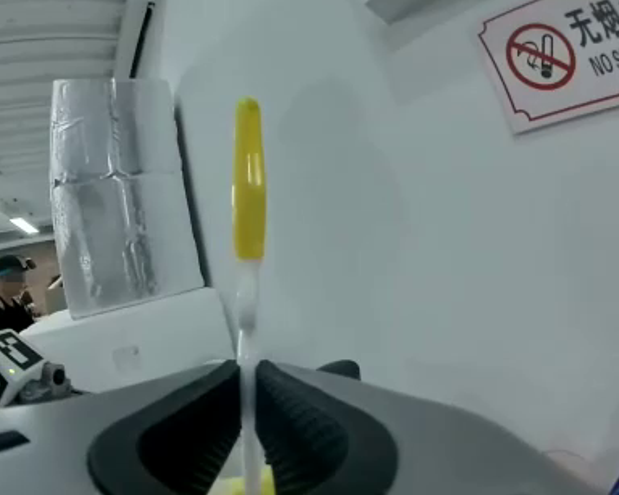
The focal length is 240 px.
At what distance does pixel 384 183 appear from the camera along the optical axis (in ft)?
0.937

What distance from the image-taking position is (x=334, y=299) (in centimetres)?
35.9

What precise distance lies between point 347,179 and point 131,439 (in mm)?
322

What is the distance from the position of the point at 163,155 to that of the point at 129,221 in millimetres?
216

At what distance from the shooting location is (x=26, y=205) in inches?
93.92

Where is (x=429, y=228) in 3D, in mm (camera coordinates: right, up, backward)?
(129, 20, -260)

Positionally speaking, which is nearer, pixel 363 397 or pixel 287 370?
pixel 363 397

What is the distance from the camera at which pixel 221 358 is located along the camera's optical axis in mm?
542

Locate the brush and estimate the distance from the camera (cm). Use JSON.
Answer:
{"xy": [249, 184], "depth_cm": 11.3}

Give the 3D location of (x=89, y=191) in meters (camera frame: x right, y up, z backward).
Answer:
(-0.530, 0.142, -0.431)

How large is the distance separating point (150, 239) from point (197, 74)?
1.565ft

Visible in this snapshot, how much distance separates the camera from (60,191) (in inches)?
14.99

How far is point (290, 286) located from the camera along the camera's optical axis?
1.370 ft

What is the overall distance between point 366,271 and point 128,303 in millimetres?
540

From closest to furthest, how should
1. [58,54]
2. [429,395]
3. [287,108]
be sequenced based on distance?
[429,395]
[287,108]
[58,54]

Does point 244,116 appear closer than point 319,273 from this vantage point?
Yes

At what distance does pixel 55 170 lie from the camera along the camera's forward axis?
14.66 inches

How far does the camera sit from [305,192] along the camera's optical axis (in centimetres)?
36.7
